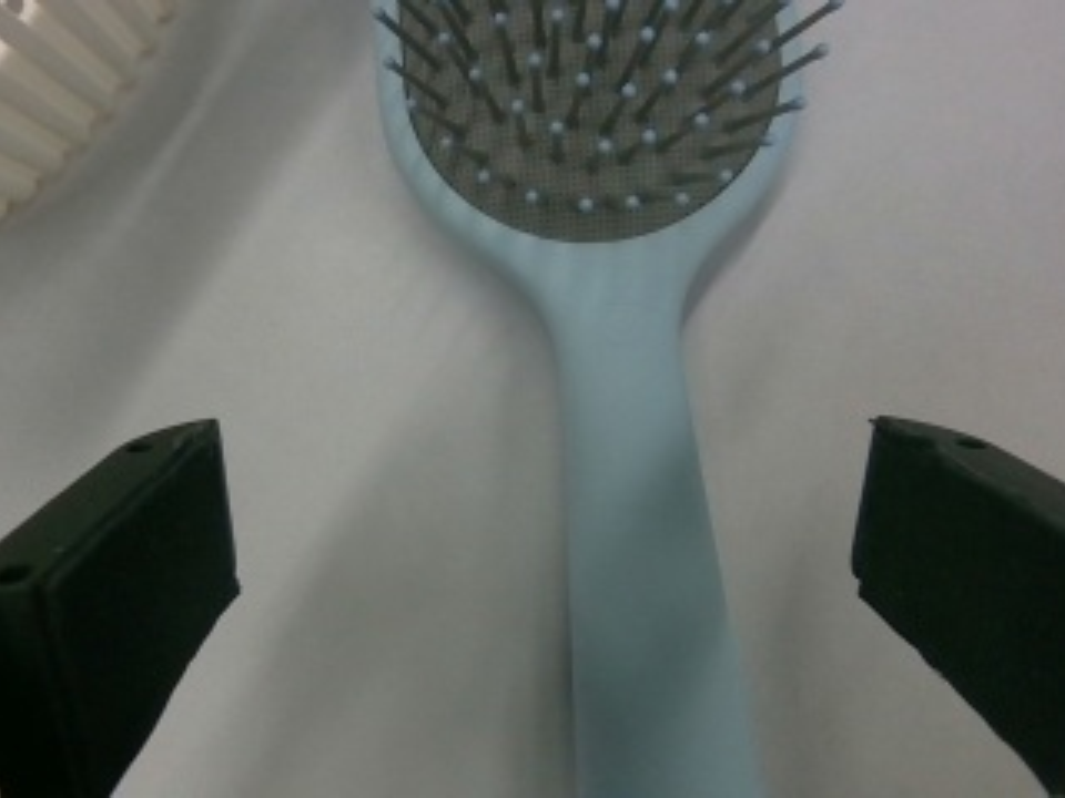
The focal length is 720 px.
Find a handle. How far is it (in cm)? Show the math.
Position in the image: (663, 746)
Edge pixels: (571, 556), (714, 547)
Span in pixels = √((714 - 571)² + (556 - 547)²) = 143 px
Actual span ≈ 2.4 cm
Distance from the camera = focal length × actual span / span in pixels = 720 × 2.4 / 143 = 12.1 cm
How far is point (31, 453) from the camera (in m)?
0.148
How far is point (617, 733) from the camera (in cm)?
11.7
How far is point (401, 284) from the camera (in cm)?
14.4
